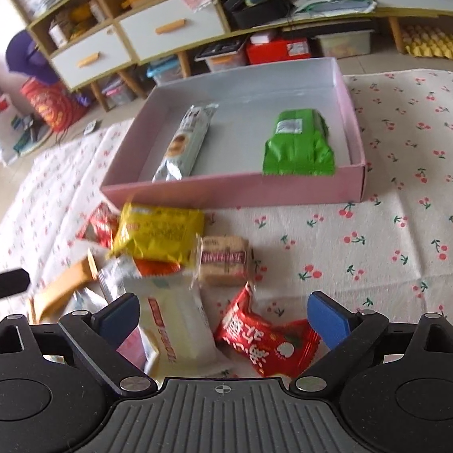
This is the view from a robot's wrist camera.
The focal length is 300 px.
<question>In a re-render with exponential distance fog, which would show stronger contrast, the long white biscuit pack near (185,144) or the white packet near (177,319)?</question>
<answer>the white packet</answer>
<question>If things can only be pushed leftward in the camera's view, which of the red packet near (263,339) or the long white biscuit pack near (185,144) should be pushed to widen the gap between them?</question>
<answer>the long white biscuit pack</answer>
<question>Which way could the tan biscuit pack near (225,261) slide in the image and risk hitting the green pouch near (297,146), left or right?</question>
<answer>right</answer>
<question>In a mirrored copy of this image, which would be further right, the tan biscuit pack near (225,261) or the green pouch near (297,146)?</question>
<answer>the tan biscuit pack</answer>
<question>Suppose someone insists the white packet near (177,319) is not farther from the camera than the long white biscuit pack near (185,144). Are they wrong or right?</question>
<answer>right</answer>
